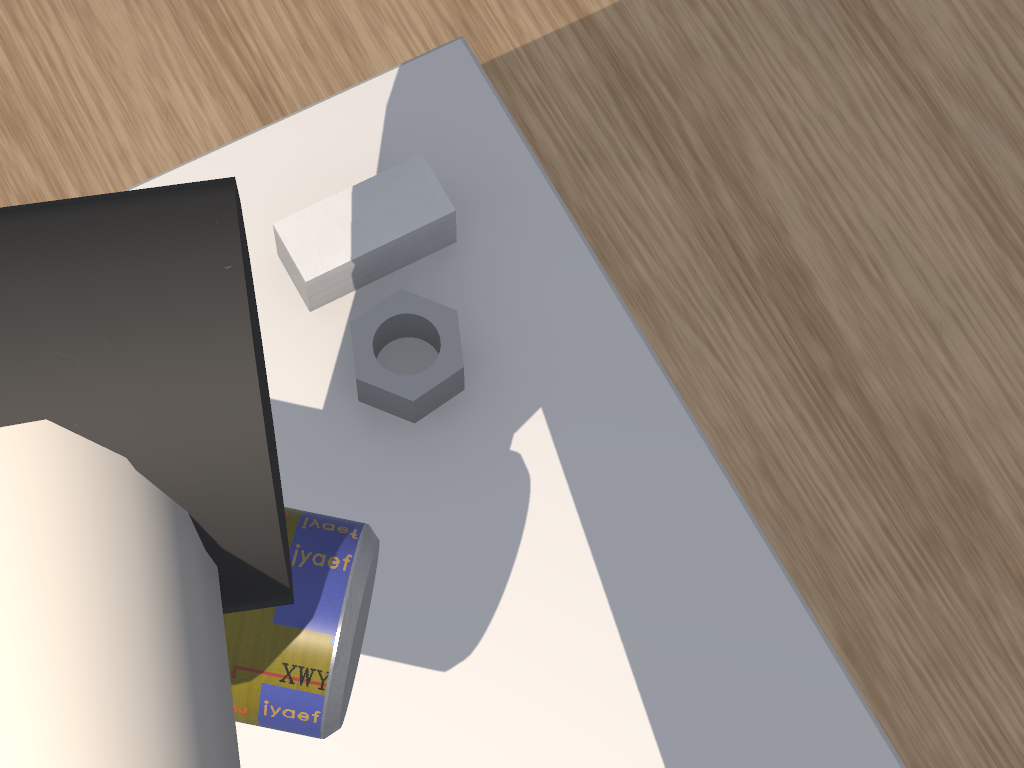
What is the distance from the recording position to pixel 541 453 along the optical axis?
102.6 cm

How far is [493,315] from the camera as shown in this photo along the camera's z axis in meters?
1.048

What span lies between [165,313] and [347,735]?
17.64 inches

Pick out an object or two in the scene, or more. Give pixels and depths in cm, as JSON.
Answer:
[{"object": "block", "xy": [365, 232], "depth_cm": 103.3}]

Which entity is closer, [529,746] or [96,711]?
[96,711]

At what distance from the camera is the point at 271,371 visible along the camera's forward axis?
1.038 m

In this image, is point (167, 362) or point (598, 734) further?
point (598, 734)

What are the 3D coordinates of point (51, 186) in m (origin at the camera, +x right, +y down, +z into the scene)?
(-0.309, -0.133, 1.928)

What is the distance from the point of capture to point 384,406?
3.371ft

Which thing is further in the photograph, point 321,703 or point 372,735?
point 372,735

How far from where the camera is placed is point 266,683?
83.9cm

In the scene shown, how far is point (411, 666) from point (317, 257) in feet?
0.496

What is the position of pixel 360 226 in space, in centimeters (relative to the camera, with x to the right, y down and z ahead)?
(-5.4, -5.7, 103.4)

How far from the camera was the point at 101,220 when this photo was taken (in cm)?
57.2

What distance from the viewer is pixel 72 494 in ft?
1.776

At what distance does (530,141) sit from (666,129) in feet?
0.304

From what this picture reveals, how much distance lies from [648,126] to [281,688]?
3.777 ft

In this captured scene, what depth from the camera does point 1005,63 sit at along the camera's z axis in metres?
1.969
